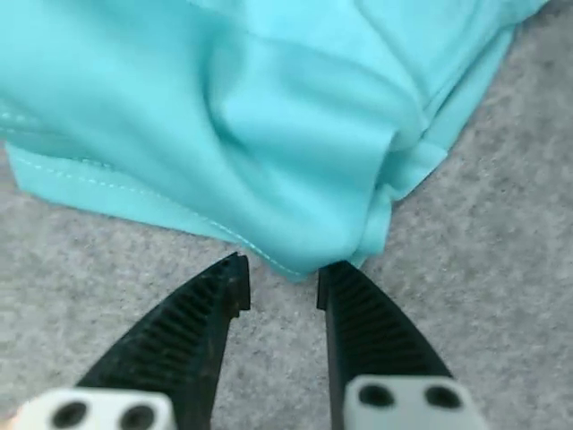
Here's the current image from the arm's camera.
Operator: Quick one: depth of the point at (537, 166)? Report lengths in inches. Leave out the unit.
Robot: 5.5
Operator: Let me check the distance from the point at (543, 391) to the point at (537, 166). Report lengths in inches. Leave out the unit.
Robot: 3.8
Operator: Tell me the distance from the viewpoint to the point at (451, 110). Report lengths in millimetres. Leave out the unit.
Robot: 124
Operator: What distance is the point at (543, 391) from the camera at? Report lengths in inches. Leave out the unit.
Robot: 6.6
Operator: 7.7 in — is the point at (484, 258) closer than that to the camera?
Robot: Yes.
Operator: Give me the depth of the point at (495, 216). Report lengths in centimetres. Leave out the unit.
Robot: 14.3
